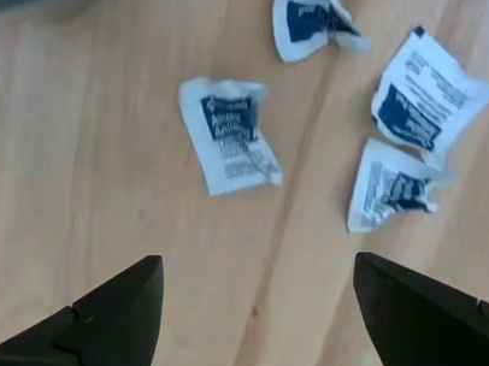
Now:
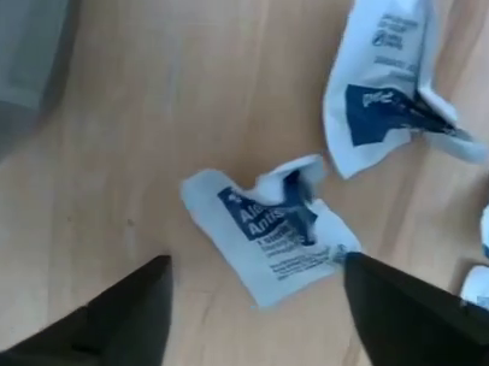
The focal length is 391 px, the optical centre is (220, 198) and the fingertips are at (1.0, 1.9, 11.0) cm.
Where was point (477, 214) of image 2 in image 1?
[370, 98]
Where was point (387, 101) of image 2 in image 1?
[312, 11]
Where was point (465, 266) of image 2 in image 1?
[363, 138]
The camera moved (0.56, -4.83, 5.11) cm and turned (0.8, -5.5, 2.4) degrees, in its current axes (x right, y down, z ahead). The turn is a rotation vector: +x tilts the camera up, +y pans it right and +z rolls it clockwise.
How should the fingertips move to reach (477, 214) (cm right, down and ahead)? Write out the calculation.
Same point in image 1: (370, 98)
Lens distortion: small
With the camera's turn undone = (370, 98) rotated by (-0.8, 5.5, -2.4) degrees = (410, 92)
Shift in y = 92 - 214 = -122 px
Pixels from centre = 92 - 198 = -106 px
Depth = (focal length * move down - pixels from centre * move ahead) / shift = (391 * (-4.83) - (-106) * 5.11) / (-122) = (-1888.53 - (-541.66)) / (-122) = -1346.87 / (-122) = 11.0 cm
Right of the camera = (x - centre x) * depth / focal length = (477 - 220) * 11.0 / 391 = 7.2 cm
Down from the camera = (y - centre y) * depth / focal length = (214 - 198) * 11.0 / 391 = 0.5 cm
From the fingertips = (right, down, depth) - fingertips = (7.2, 0.5, 11.0) - (1.0, 1.9, 11.0) = (6.2, -1.4, 0.0) cm
Between the fingers? no
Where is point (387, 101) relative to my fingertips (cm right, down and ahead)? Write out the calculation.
Same point in image 1: (312, 11)
Lens distortion: small
With the camera's turn undone = (312, 11) rotated by (-0.8, 5.5, -2.4) degrees = (344, 8)
Shift in y = 8 - 101 = -93 px
Pixels from centre = 8 - 198 = -190 px
Depth = (focal length * move down - pixels from centre * move ahead) / shift = (391 * (-4.83) - (-190) * 5.11) / (-93) = (-1888.53 - (-970.9)) / (-93) = -917.63 / (-93) = 9.9 cm
Right of the camera = (x - centre x) * depth / focal length = (387 - 220) * 9.9 / 391 = 4.2 cm
Down from the camera = (y - centre y) * depth / focal length = (101 - 198) * 9.9 / 391 = -2.5 cm
From the fingertips = (right, down, depth) - fingertips = (4.2, -2.5, 9.9) - (1.0, 1.9, 11.0) = (3.2, -4.4, -1.1) cm
Between the fingers? no
